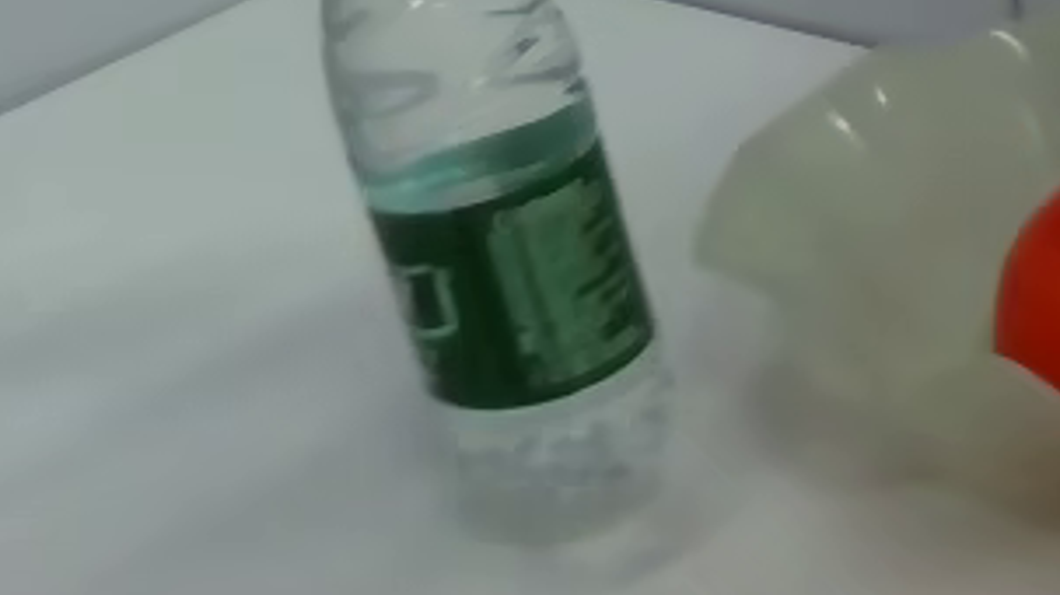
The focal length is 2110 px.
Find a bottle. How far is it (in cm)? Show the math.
Location: (456, 71)
Edge pixels: (362, 187), (593, 116)
Apparent span = √((593 − 362)² + (187 − 116)²) = 242 px
Physical span ≈ 5.8 cm
Depth = focal length × physical span / apparent span = 2110 × 5.8 / 242 = 50.6 cm
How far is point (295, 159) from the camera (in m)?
0.831
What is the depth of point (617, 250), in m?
0.507
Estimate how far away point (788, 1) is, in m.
0.799
